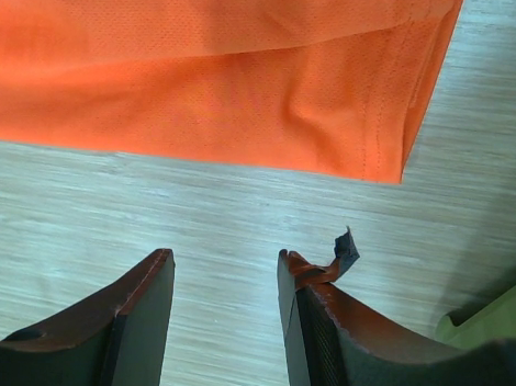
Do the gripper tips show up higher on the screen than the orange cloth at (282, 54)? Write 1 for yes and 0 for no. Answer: 0
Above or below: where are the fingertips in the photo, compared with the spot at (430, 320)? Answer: above
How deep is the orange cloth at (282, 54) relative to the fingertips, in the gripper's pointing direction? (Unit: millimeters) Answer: 82 mm
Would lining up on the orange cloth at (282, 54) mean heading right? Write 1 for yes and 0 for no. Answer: 1
